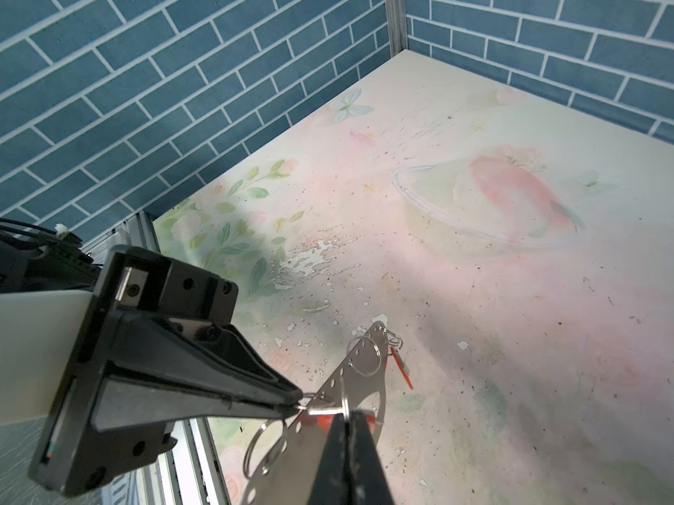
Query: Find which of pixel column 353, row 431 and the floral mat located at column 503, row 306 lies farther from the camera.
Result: floral mat located at column 503, row 306
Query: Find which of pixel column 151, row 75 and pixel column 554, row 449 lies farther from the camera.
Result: pixel column 151, row 75
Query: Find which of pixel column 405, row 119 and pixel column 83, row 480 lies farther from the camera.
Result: pixel column 405, row 119
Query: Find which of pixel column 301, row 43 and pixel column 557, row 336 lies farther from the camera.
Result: pixel column 301, row 43
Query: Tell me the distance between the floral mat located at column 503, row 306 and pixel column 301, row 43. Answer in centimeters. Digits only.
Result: 64
